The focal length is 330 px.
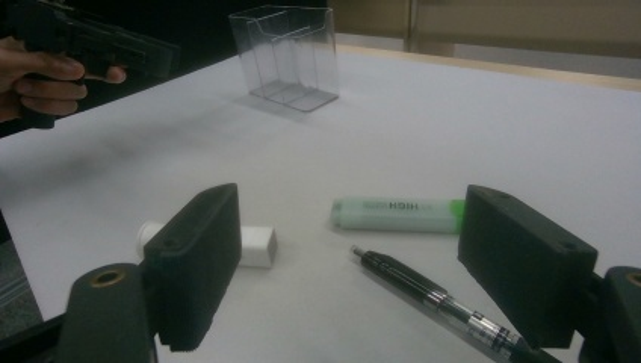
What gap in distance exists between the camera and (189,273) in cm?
6.7

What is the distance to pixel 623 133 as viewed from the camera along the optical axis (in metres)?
0.29

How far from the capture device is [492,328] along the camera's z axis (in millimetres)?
155

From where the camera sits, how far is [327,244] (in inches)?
8.80

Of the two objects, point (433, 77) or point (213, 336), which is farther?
point (433, 77)

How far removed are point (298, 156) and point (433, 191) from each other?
12.9cm

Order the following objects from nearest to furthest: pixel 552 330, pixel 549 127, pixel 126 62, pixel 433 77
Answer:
pixel 552 330
pixel 126 62
pixel 549 127
pixel 433 77

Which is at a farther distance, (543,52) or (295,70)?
(543,52)

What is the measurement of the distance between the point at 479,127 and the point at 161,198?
306 mm

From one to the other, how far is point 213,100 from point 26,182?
22.6cm

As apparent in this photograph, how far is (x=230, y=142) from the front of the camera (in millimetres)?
354

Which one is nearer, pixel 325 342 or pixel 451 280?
pixel 325 342

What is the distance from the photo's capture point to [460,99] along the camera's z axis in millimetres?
376

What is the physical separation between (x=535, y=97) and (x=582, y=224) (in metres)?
0.20

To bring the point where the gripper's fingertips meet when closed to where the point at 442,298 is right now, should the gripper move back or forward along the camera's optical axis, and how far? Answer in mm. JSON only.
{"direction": "forward", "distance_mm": 59}

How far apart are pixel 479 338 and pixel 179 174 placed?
27.6 cm

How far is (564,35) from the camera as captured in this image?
54.55 inches

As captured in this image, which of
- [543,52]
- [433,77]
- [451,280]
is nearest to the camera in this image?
[451,280]

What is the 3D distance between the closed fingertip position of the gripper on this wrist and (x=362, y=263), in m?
0.10

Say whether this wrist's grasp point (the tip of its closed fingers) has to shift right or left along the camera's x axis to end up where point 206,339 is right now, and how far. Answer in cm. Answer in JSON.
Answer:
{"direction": "left", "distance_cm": 7.1}

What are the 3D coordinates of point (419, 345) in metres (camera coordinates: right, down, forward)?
(0.050, 0.082, 0.163)

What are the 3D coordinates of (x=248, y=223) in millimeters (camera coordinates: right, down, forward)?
(-54, 32, 249)

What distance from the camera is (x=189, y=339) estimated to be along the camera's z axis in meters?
0.07

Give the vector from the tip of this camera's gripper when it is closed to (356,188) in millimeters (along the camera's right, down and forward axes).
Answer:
(21, -1, 156)

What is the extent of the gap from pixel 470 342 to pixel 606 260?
0.10 meters

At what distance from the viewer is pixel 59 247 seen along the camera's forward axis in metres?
0.25

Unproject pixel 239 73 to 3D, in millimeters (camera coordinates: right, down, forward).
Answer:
(-132, -178, 541)
